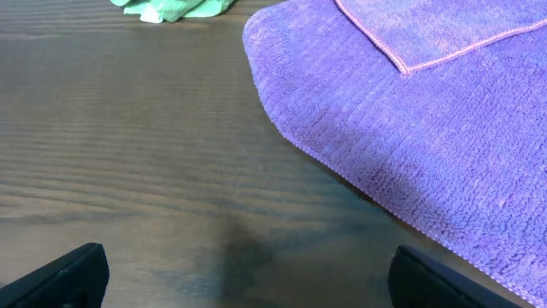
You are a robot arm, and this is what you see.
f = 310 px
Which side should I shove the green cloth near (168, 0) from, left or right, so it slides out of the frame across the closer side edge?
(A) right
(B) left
(A) right
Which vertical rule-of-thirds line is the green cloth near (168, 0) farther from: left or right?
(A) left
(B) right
(B) right
